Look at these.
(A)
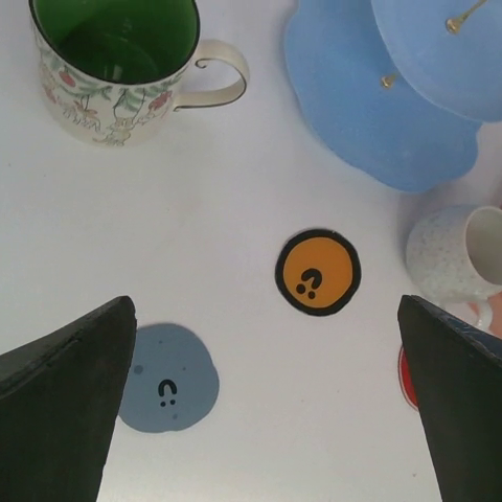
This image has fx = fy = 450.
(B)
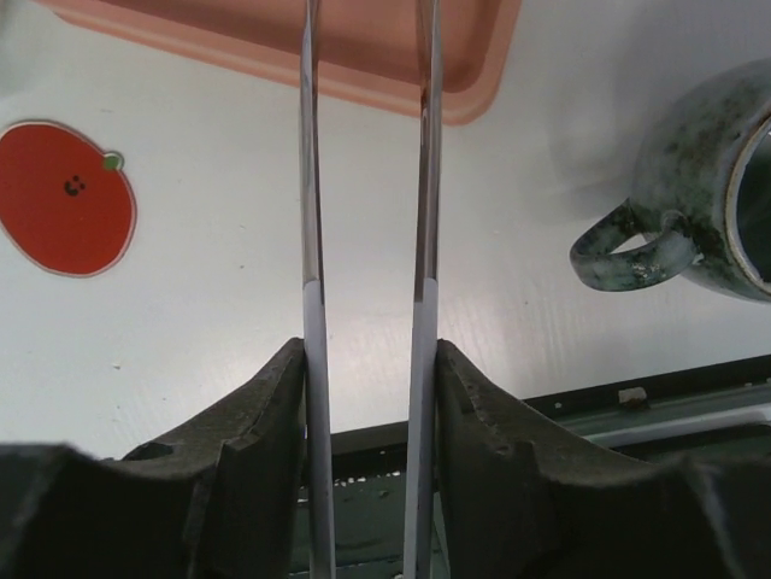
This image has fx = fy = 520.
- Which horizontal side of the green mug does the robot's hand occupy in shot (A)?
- Right.
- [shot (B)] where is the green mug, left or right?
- Right.
